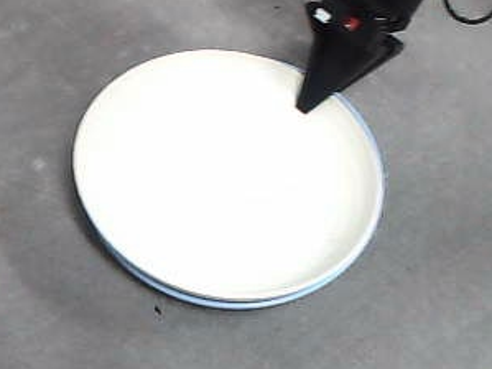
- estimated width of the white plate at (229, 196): 8.3 in
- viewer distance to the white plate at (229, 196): 19.7 in
